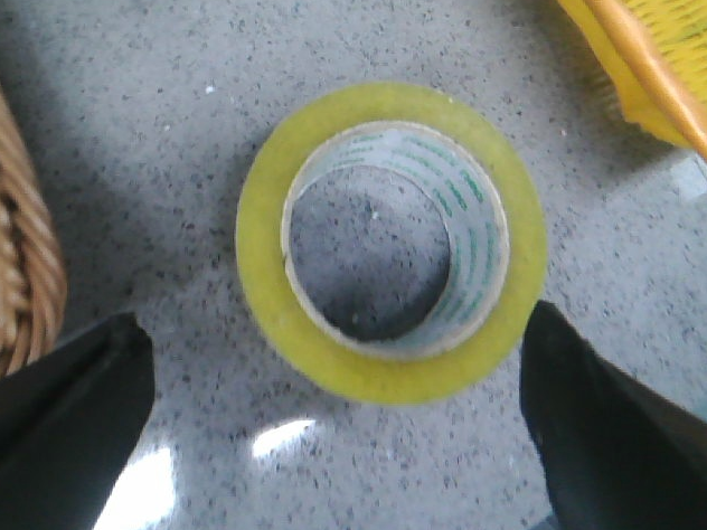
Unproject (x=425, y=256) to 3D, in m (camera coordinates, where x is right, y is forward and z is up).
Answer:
(0.032, 0.239, 0.004)

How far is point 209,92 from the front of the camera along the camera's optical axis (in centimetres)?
22.6

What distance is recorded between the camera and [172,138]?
0.725ft

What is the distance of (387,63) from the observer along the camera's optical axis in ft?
0.801

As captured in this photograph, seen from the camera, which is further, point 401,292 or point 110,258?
point 401,292

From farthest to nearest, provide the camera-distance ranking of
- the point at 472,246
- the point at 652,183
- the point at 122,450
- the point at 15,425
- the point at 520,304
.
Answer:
1. the point at 652,183
2. the point at 472,246
3. the point at 520,304
4. the point at 122,450
5. the point at 15,425

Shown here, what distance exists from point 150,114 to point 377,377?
0.454ft

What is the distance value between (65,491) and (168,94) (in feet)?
0.592

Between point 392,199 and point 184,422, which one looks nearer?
point 184,422

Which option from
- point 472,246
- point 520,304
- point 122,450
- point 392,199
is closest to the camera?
point 122,450

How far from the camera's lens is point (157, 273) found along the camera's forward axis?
0.215 m

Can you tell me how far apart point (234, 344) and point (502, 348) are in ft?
0.335

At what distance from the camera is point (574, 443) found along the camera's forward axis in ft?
0.289

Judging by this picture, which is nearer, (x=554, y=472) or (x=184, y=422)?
(x=554, y=472)

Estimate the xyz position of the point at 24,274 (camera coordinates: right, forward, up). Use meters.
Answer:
(-0.087, 0.147, -0.002)

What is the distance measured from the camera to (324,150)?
18.6 cm

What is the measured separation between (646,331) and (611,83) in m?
0.120

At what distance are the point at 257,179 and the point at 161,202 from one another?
5.9 centimetres

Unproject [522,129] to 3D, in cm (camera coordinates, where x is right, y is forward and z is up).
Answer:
(7.9, 25.4, 6.3)

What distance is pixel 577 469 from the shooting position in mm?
87

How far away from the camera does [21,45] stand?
21.3 centimetres

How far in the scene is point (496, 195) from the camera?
0.198 metres
